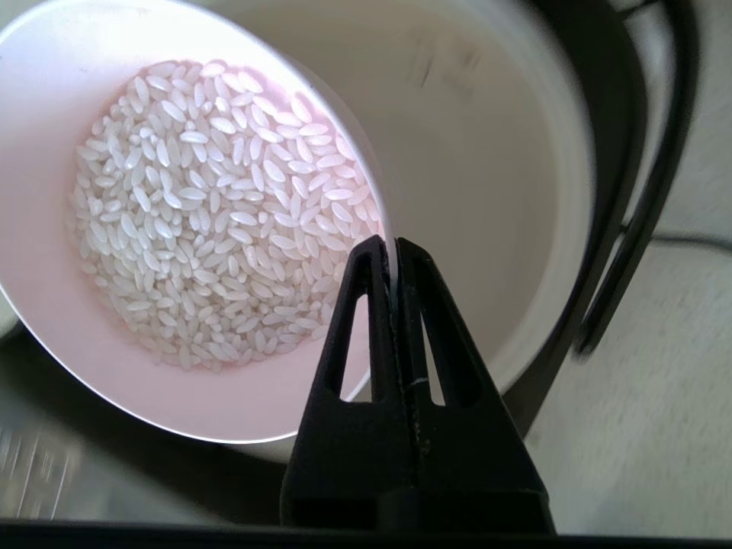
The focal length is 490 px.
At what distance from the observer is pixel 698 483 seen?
0.366m

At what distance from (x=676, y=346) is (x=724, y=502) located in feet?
0.380

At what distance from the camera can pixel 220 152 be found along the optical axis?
163 millimetres

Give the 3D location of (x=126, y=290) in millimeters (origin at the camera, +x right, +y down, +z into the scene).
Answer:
(-90, 6, 179)

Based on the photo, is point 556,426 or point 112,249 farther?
point 556,426

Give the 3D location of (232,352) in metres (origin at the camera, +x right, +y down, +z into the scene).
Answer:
(-0.049, 0.029, 0.176)

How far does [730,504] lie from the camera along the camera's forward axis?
14.27 inches

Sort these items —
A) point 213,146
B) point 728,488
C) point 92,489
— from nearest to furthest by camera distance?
point 213,146 → point 92,489 → point 728,488

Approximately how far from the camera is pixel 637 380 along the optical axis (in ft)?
1.222

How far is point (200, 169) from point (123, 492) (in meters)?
0.163

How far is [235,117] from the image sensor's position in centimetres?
15.9

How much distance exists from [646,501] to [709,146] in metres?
0.265

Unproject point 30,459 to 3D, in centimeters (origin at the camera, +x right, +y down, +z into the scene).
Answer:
(-16.7, 9.2, 23.3)

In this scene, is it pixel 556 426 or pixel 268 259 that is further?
pixel 556 426

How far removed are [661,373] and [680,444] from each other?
0.053 m

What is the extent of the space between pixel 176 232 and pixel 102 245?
3.2 centimetres

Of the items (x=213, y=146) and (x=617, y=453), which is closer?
(x=213, y=146)

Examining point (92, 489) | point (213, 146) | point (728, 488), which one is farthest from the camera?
point (728, 488)

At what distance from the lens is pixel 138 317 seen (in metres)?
0.179

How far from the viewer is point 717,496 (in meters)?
0.364

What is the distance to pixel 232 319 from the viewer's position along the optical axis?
17.5cm

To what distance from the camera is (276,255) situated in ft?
0.552
